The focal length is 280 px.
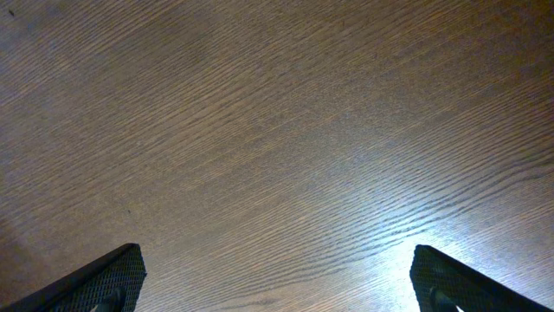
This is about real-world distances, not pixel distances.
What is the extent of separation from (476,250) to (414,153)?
0.363 feet

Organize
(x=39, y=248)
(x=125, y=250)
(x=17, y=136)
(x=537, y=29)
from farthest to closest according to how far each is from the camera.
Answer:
(x=39, y=248), (x=17, y=136), (x=537, y=29), (x=125, y=250)

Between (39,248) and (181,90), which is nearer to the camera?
(181,90)

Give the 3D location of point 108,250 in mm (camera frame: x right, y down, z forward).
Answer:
(-156, 89, 262)

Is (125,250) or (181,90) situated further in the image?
(181,90)

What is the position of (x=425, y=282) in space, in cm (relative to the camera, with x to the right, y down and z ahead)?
(4.7, 3.9, 8.6)

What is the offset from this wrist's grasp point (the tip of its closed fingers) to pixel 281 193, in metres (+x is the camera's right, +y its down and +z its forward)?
(0.007, -0.001, 0.154)

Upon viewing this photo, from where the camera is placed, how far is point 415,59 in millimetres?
225

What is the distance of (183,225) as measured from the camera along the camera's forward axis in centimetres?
25.6

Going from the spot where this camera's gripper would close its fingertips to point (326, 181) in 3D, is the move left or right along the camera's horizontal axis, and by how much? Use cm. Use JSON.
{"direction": "right", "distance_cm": 4.6}

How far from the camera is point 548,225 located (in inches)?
9.75

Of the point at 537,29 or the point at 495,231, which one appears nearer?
the point at 537,29

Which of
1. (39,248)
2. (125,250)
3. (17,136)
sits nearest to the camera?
(125,250)

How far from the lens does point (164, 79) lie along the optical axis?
23.1 centimetres

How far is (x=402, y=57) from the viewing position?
225mm

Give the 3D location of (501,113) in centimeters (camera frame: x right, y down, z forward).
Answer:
(18.9, -3.4, 23.1)

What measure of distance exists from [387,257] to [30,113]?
339 mm

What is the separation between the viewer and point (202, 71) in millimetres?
230

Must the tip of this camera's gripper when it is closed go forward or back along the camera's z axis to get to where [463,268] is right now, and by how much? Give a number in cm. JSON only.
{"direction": "back", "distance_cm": 2.1}

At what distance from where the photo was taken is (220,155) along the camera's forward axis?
24.3 cm

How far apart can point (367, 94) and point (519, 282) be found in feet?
0.744

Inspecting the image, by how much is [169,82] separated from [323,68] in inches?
5.01

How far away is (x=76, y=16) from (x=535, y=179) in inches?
16.04

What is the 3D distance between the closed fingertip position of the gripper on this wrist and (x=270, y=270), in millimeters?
183

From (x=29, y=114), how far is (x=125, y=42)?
0.349 ft

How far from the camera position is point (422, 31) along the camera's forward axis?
221mm

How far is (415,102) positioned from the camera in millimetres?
231
